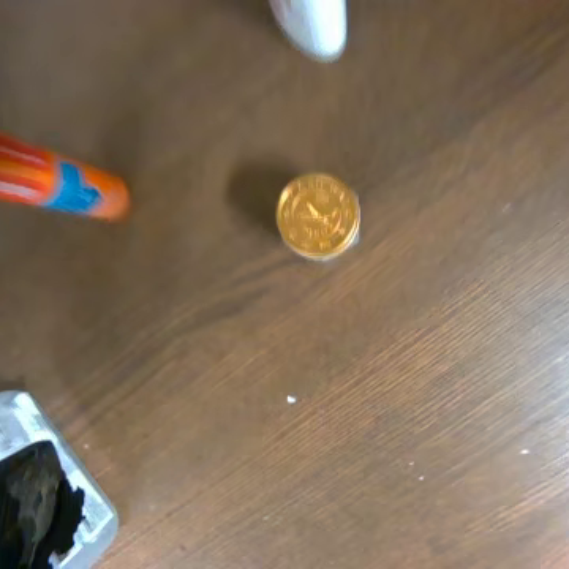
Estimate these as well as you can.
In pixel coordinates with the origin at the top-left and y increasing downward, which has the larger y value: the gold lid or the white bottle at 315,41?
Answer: the gold lid
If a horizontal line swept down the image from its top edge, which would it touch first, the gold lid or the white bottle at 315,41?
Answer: the white bottle
